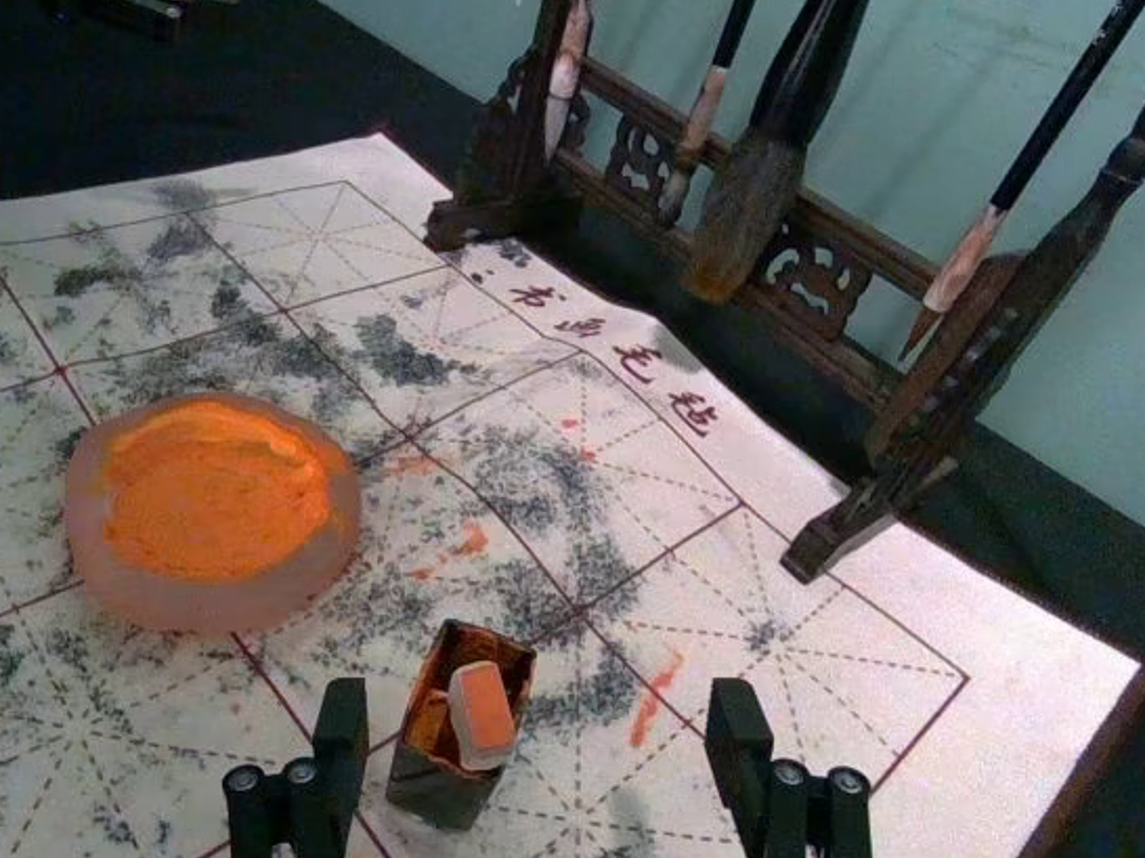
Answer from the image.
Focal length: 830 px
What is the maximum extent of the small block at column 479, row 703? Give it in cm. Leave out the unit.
2.3
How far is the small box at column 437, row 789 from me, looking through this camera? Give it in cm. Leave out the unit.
20.6
